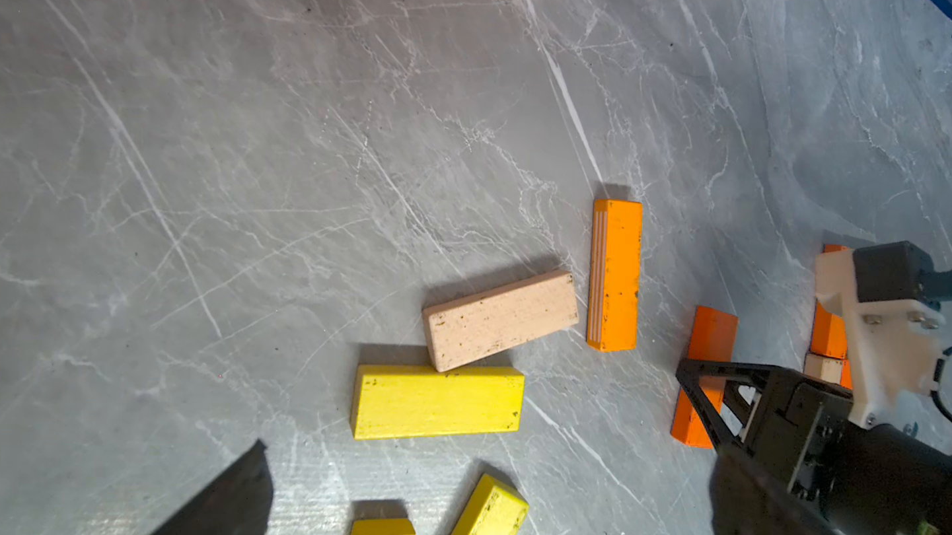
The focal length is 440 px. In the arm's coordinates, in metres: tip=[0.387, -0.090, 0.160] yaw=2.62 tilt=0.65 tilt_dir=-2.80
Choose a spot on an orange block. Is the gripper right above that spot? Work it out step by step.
Orange block: at (713, 337)
Where the gripper would land: (368, 331)
Error right in the picture ~ 0.243 m
Error up in the picture ~ -0.025 m
Picture right, in the arm's axes = (cos(yaw), sin(yaw)) = (cos(2.62), sin(2.62)) = (-0.867, 0.498)
Picture up, in the arm's axes = (-sin(yaw), cos(yaw)) = (-0.498, -0.867)
Move = error right * picture right + error up * picture up = 0.243 * (-0.867, 0.498) + (-0.025) * (-0.498, -0.867) = (-0.198, 0.143) m
Target = tip + move = (0.387, -0.090) + (-0.198, 0.143) = (0.189, 0.053) m
Distance to move = sqrt((-0.198)**2 + 0.143**2) = 0.244 m
Lined up (within 0.02 m)? 0.244 >= 0.02, so no
